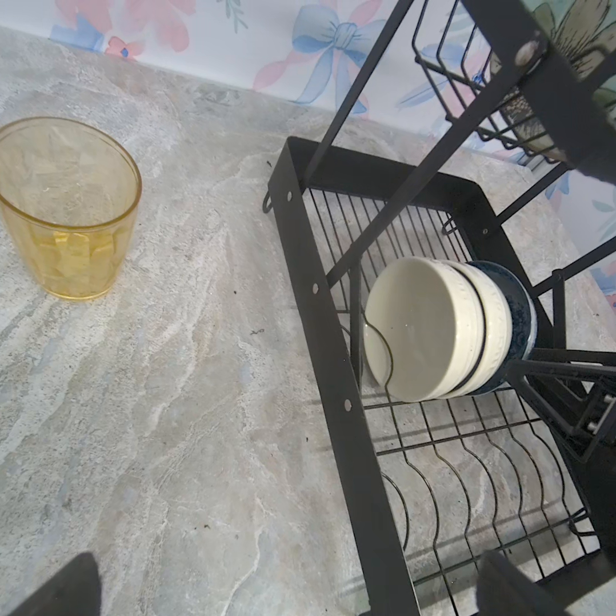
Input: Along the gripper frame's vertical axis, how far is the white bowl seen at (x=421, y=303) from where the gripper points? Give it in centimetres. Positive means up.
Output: -2.1
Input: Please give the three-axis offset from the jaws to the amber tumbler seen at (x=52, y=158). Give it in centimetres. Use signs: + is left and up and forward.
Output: [15.4, 8.0, 22.2]
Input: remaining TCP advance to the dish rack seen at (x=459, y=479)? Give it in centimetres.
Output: 21.1
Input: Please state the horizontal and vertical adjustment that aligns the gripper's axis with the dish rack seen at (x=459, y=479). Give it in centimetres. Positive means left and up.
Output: [-16.5, -17.7]
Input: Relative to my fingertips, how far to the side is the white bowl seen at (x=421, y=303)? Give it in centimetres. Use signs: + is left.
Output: -11.2
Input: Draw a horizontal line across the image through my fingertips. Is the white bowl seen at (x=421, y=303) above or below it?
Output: above
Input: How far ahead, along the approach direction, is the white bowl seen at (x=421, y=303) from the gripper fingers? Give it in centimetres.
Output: 23.5
